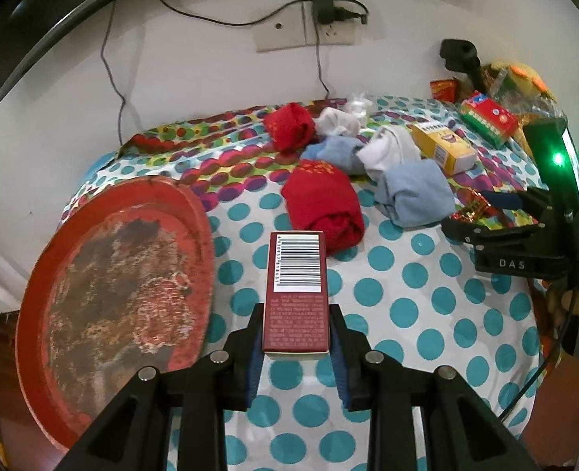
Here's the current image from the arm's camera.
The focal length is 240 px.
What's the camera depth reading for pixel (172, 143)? 0.376 m
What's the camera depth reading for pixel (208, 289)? 0.155 m
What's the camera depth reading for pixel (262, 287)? 0.196 m
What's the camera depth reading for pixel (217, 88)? 0.360 m
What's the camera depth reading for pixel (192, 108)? 0.377 m
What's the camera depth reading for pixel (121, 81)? 0.290 m
